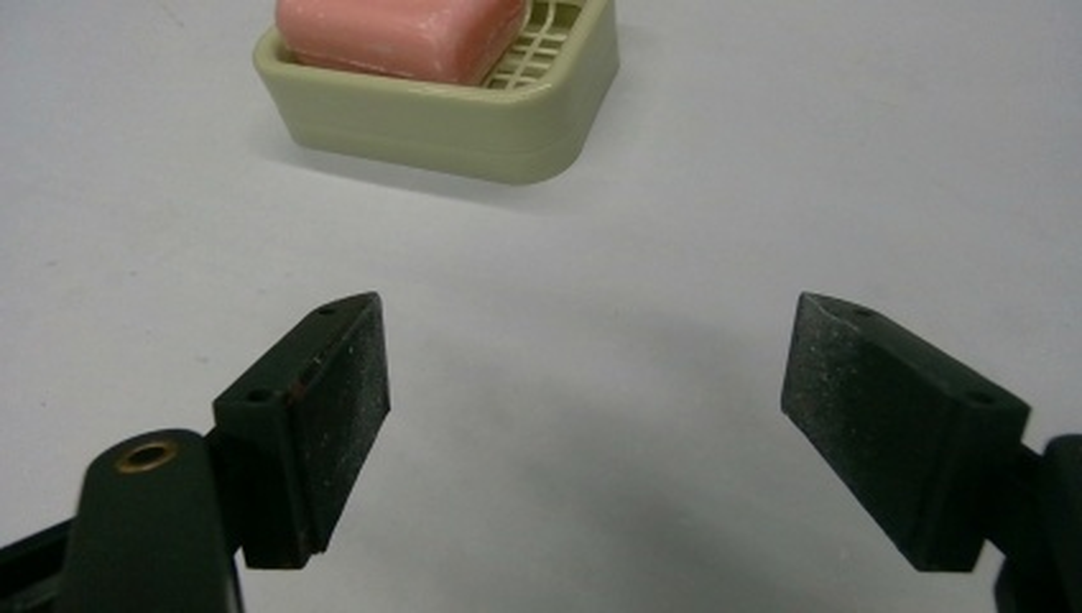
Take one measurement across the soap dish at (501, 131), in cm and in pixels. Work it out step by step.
Real size ≈ 12.1 cm
Edges: (283, 118), (608, 83)
Apparent size = √((608 - 283)² + (118 - 83)²) = 327 px
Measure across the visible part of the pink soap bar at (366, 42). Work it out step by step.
Real size ≈ 8.0 cm
Edges: (284, 42), (511, 42)
Apparent size = 511 - 284 = 227 px
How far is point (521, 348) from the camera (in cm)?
15.8
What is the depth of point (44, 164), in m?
0.23
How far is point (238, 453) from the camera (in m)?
0.07
